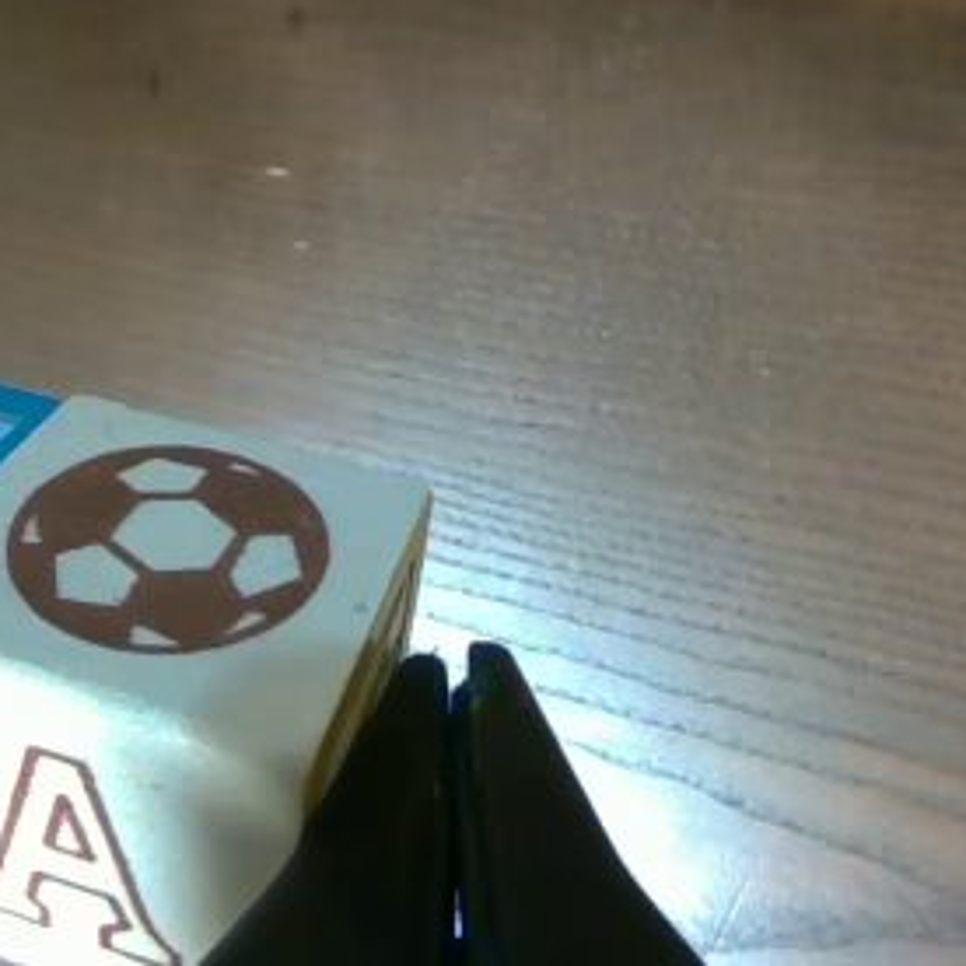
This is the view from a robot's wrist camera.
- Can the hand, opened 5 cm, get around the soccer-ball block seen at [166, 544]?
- yes
